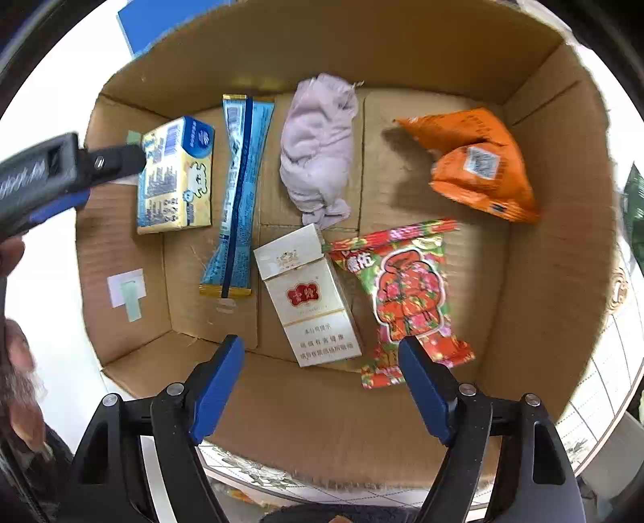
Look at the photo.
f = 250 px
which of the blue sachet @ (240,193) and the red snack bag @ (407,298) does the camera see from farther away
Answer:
The blue sachet.
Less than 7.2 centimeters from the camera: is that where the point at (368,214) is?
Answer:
No.
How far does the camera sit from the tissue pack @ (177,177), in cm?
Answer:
Approx. 15.6 centimeters.
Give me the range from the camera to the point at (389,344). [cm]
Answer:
Approx. 15.2 centimeters.
